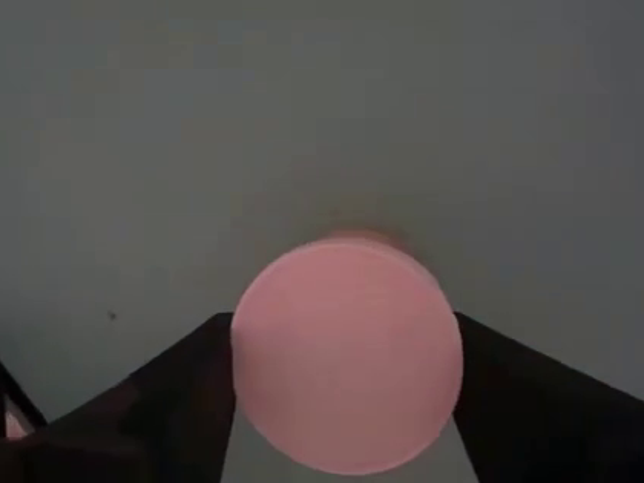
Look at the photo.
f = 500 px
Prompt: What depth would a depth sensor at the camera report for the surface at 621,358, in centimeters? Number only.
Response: 16.1

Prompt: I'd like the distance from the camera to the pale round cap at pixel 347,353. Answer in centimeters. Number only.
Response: 9.5

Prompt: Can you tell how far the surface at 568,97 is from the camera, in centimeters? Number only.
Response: 15.5

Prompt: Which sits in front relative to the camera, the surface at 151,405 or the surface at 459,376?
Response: surface at 151,405

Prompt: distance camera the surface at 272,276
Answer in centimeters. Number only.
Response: 9.6

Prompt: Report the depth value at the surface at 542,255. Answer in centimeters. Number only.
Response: 15.9

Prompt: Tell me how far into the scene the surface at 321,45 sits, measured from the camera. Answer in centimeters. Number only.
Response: 15.7

